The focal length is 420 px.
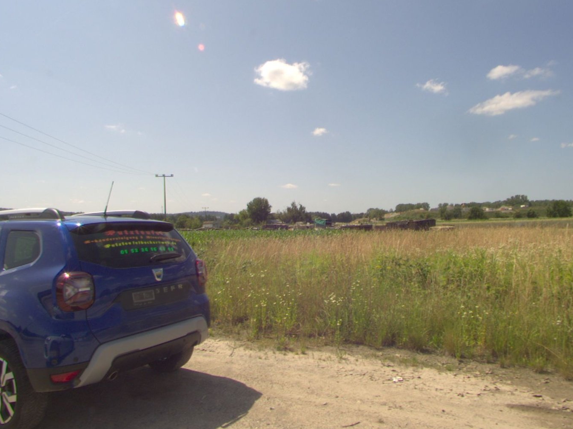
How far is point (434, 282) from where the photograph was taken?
6164 millimetres

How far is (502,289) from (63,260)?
543cm

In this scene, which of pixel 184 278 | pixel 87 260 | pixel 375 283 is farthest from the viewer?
pixel 375 283

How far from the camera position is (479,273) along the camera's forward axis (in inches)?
264

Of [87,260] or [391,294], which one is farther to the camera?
[391,294]

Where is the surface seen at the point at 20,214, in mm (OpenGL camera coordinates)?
(-2356, -2, -3726)

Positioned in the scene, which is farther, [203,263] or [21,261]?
[203,263]

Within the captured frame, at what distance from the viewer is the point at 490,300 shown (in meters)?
5.96

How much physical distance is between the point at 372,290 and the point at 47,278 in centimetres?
431

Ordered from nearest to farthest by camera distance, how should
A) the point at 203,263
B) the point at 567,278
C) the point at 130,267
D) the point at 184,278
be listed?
the point at 130,267 < the point at 184,278 < the point at 203,263 < the point at 567,278

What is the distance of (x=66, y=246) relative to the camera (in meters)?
3.09

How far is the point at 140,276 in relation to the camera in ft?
11.0

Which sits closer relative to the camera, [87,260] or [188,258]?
[87,260]

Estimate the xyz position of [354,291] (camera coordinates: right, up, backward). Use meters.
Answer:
(1.02, -1.11, -6.21)

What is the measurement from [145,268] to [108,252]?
12.1 inches

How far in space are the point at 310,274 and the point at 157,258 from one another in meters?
4.39

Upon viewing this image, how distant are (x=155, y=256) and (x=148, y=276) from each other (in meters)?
0.18

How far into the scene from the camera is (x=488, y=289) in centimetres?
566

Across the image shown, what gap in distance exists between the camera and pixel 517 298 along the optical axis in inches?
211

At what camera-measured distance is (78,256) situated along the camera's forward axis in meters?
3.05

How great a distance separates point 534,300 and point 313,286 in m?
3.04

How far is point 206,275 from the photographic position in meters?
4.23

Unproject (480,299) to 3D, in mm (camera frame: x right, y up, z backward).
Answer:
(2771, -1166, -5911)
